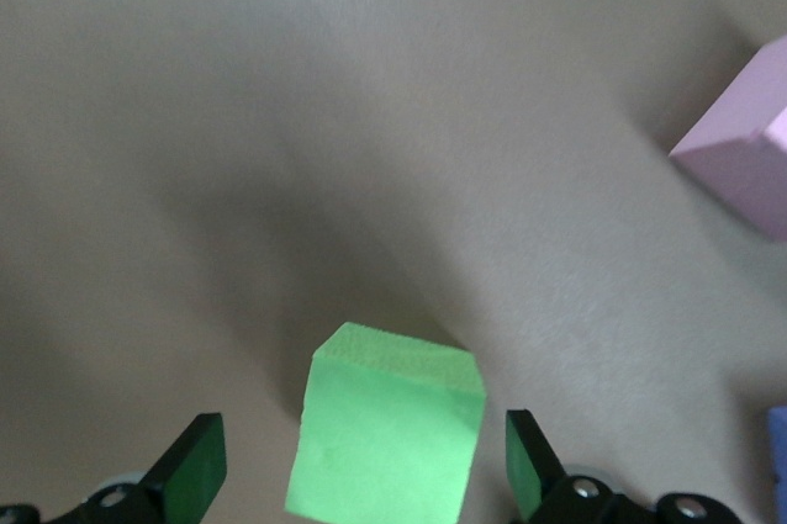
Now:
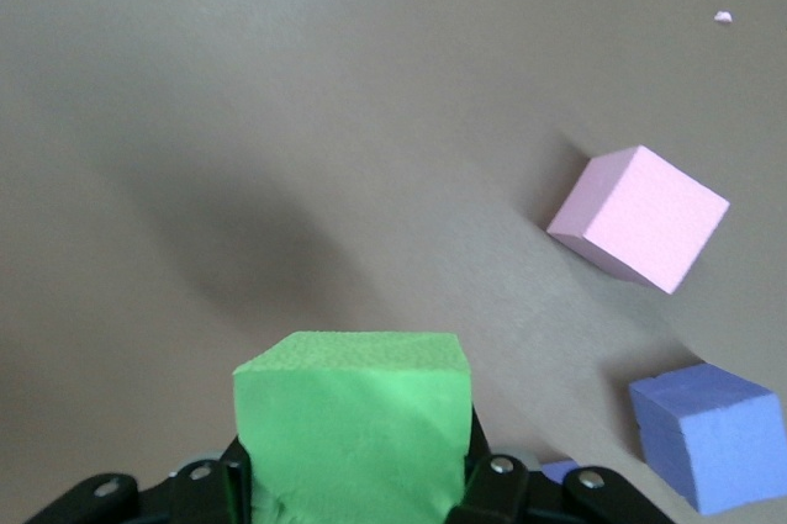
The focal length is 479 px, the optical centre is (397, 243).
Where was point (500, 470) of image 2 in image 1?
on the gripper
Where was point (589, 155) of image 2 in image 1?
[757, 42]
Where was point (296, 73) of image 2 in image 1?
out of view
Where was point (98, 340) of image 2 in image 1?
[12, 229]
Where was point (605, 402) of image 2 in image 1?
[724, 430]
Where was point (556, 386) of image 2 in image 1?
[651, 393]
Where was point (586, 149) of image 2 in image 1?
[755, 29]
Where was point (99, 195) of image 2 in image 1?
[35, 29]
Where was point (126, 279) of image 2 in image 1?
[58, 150]
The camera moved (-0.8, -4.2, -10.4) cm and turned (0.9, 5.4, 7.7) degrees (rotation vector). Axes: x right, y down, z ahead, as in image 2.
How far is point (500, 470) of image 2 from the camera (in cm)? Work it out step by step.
In image 1: it moves with the camera, so can't triangulate
Depth by eye: about 11.1 cm
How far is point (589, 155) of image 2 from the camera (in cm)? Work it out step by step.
In image 1: (757, 42)
Lens distortion: small
Corrected for the turn = (757, 42) rotated by (-0.9, -5.4, -7.7) degrees = (662, 22)
Shift in y = 22 - 155 = -133 px
Pixels from centre = 22 - 243 = -221 px
Depth = (focal length * move down - pixels from centre * move ahead) / shift = (479 * (-4.2) - (-221) * (-10.4)) / (-133) = (-2011.8 - 2298.4) / (-133) = -4310.2 / (-133) = 32.4 cm
